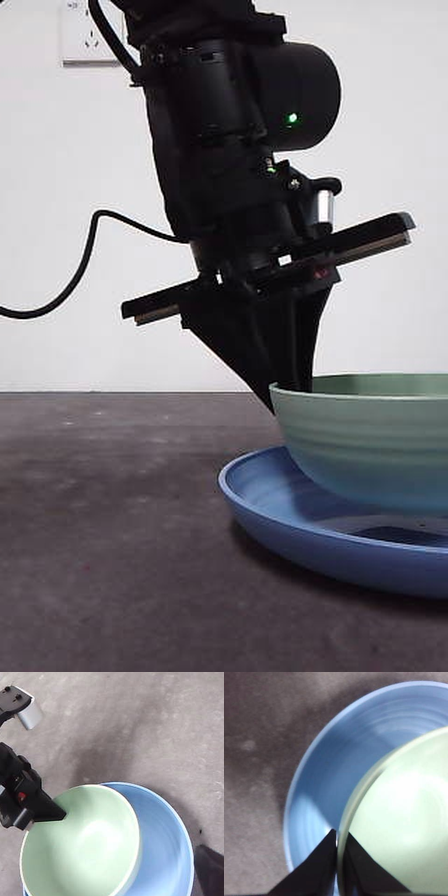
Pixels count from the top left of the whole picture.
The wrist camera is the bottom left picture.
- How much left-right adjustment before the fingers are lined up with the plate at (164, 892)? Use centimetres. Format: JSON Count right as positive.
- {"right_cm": 8.5}
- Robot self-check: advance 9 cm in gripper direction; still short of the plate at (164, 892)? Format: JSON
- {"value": true}
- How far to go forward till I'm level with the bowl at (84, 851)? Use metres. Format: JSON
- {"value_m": 0.198}
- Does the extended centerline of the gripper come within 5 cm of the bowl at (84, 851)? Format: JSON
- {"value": false}
